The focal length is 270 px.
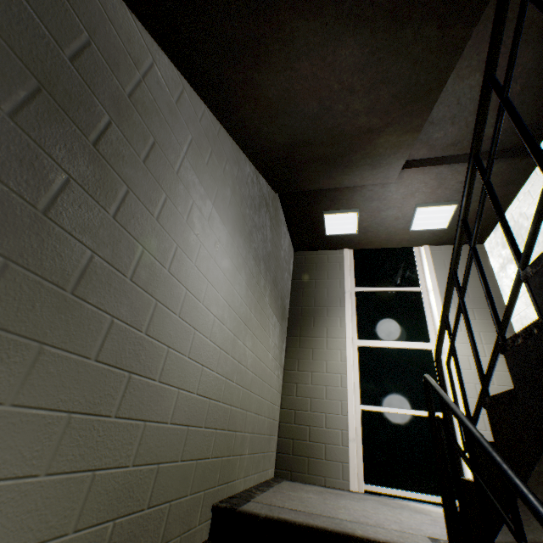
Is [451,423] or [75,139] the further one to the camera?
[451,423]

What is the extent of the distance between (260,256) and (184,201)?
146cm

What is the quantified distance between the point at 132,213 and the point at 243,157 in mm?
1594

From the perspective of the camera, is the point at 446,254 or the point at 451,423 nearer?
the point at 451,423

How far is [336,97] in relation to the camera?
5.81 feet

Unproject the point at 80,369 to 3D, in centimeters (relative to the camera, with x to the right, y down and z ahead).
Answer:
(-65, 33, 92)

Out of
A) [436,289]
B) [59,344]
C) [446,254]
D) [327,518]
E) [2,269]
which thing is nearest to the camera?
[2,269]

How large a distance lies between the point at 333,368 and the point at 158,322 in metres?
3.06

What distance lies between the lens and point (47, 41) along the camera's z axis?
839mm

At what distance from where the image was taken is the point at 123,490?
3.57 feet

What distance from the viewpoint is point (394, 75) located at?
1585 millimetres

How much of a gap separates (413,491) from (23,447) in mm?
3842

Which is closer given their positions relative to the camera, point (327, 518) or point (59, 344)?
point (59, 344)

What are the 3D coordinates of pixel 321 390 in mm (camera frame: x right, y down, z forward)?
(683, 1614, 3676)

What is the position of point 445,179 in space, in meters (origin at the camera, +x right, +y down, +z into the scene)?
(2.14, -1.13, 3.34)

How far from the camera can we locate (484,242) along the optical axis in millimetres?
4203

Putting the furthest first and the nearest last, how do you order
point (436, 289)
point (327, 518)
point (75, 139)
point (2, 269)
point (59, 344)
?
1. point (436, 289)
2. point (327, 518)
3. point (75, 139)
4. point (59, 344)
5. point (2, 269)

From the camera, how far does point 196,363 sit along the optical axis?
164cm

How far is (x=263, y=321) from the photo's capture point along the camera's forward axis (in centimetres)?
302

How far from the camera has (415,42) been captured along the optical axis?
4.47ft

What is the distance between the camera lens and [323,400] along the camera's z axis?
3.61m

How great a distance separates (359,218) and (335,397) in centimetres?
256

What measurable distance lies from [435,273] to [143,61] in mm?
4378
